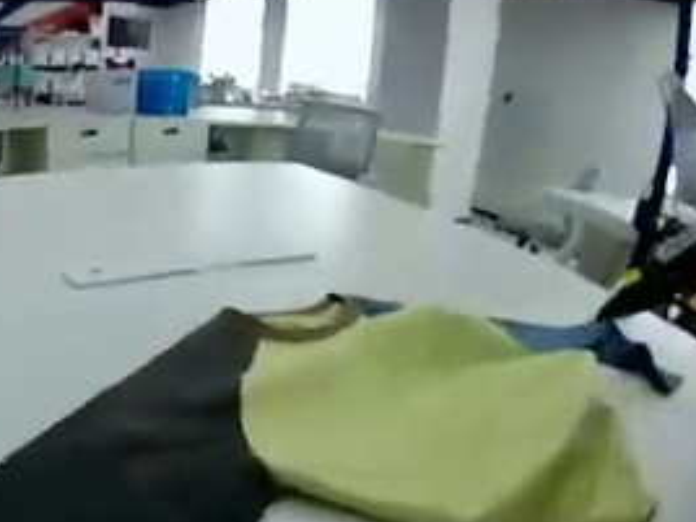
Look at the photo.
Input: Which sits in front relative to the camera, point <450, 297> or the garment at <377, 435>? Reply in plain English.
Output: The closer one is the garment at <377, 435>.
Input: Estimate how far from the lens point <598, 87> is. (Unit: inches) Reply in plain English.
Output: Maybe 182.5 inches.
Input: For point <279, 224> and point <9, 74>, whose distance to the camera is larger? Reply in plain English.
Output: Point <9, 74> sits farther back.
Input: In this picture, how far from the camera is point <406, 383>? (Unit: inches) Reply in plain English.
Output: 15.8 inches.
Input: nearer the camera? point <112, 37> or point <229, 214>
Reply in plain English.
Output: It's point <229, 214>.
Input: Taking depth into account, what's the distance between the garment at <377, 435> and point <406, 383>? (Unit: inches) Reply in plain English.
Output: About 3.1 inches.
